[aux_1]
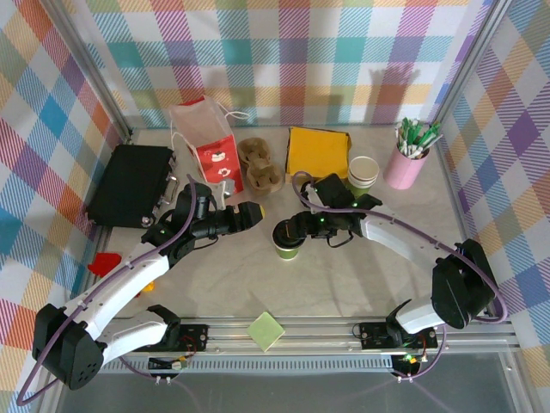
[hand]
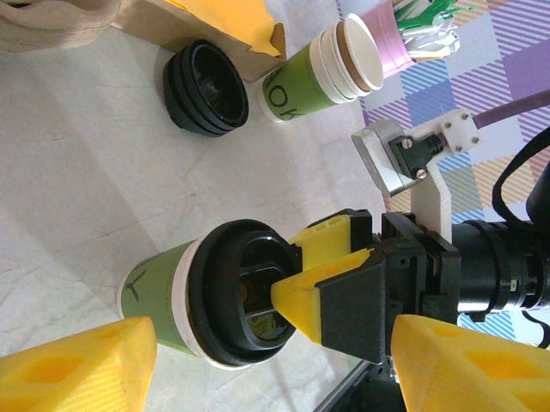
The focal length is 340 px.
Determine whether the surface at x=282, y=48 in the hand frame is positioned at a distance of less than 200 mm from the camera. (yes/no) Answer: no
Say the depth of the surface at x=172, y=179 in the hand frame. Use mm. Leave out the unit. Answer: 323
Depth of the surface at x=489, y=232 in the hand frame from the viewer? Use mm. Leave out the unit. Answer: 203
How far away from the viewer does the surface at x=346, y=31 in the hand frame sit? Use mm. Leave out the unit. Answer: 350
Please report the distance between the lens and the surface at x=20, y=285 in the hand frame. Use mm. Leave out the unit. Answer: 218
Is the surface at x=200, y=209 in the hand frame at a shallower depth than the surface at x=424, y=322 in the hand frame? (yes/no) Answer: no
